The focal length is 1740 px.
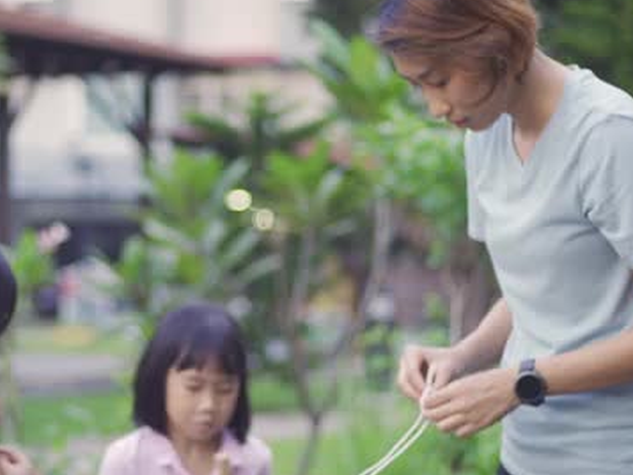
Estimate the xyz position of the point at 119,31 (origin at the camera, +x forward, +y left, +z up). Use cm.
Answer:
(3527, 401, 421)

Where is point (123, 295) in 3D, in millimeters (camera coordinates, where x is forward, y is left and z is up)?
(6799, 759, -226)

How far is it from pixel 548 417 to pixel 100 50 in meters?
17.4

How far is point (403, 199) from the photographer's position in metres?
6.07

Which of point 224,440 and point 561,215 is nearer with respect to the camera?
point 561,215

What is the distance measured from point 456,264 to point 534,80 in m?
4.32

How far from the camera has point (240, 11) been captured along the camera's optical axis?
3504cm

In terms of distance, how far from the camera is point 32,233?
7.09 meters

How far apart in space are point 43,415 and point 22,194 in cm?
2282

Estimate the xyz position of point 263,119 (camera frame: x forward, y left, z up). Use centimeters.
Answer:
(941, 29, 64)

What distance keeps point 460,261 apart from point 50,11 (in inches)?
1209

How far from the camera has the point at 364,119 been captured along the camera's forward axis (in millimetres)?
6769

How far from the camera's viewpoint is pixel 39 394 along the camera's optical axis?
46.9ft

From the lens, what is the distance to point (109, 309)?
82.0 ft

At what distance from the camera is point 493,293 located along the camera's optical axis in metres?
9.02

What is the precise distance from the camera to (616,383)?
6.83 feet

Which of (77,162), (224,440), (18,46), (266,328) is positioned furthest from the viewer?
(77,162)

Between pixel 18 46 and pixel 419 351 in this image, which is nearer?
pixel 419 351

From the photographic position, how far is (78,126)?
35.7 m

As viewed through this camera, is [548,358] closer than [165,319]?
Yes

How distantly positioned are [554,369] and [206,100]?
3391cm

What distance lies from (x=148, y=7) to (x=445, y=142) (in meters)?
30.6

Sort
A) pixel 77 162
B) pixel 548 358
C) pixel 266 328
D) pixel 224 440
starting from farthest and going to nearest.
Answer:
1. pixel 77 162
2. pixel 266 328
3. pixel 224 440
4. pixel 548 358
